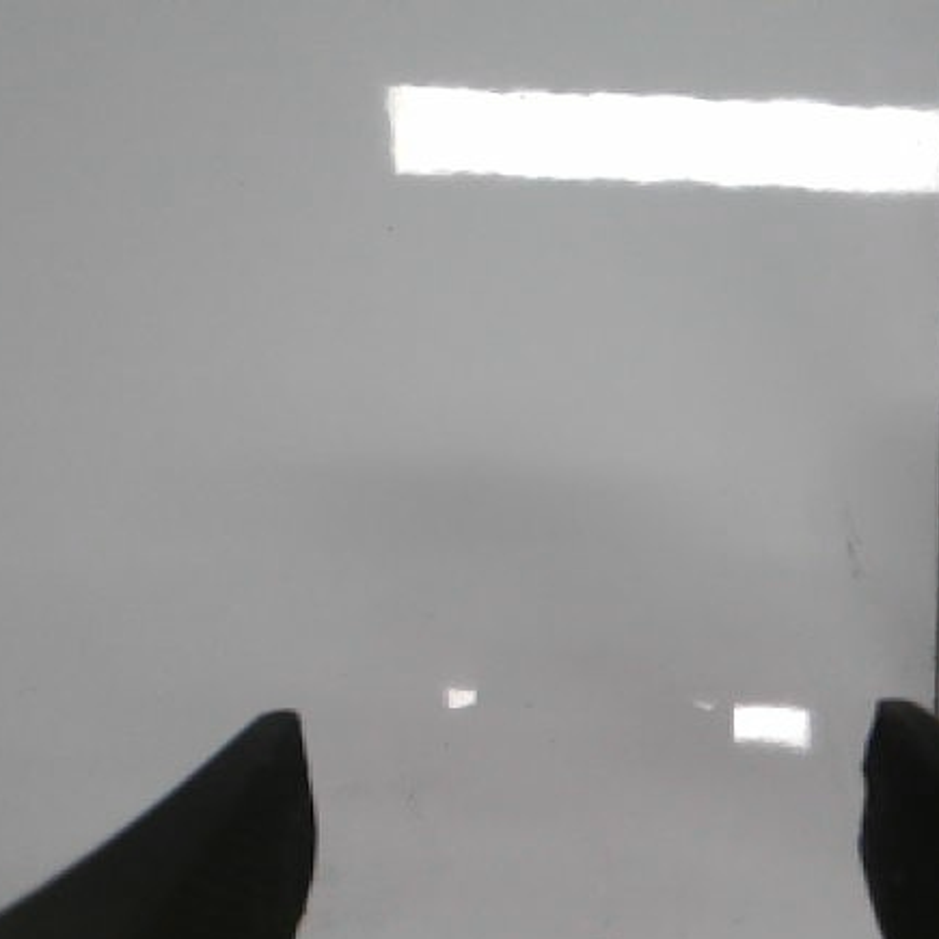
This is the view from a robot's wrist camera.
Question: What's the lateral misalignment of the whiteboard at (529,475) relative to the jaws? No need to be exact.
Answer: 2cm to the left, roughly.

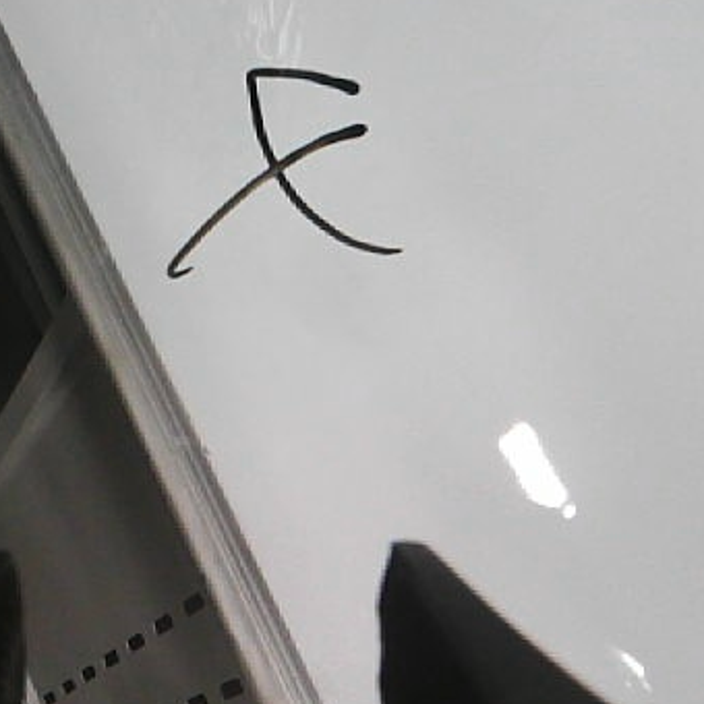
Question: What's the lateral misalignment of the whiteboard at (609,162) relative to the jaws? No need to be exact.
Answer: 12cm to the right, roughly.

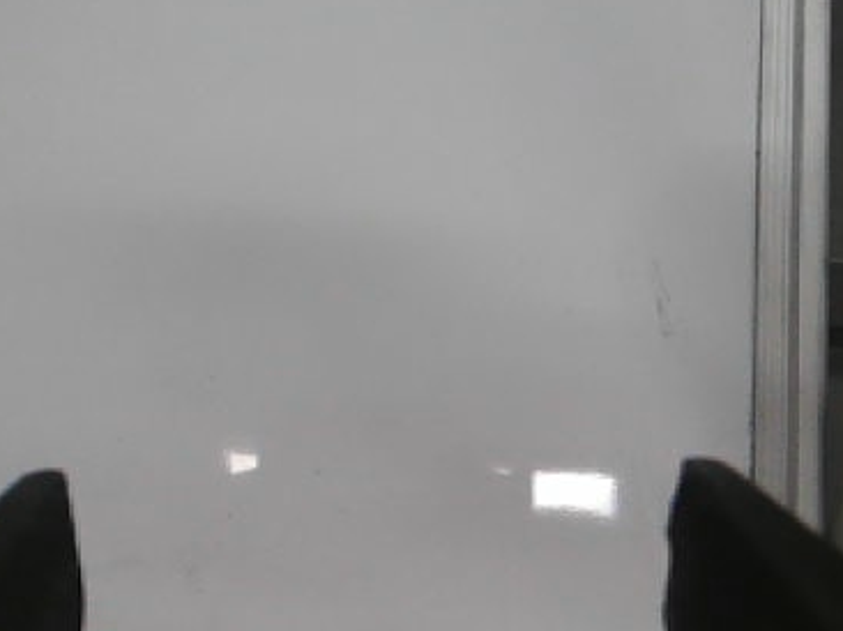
Question: What's the lateral misalignment of the whiteboard at (194,183) relative to the jaws? No need to be exact.
Answer: 5cm to the left, roughly.

